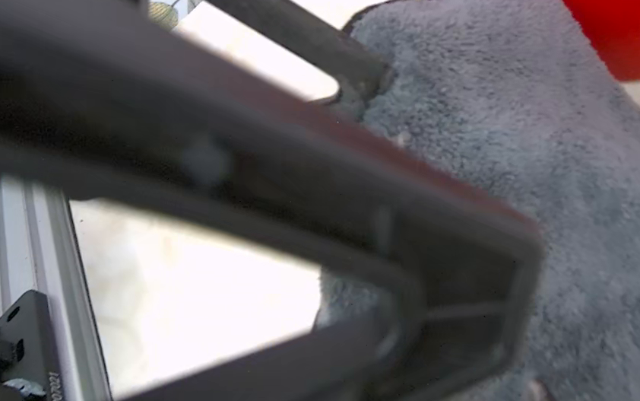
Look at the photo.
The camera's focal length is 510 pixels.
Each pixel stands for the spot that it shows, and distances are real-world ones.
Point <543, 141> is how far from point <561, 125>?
~0.008 meters.

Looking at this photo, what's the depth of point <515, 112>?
~0.112 meters.

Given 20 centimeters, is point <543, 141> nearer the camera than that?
Yes.

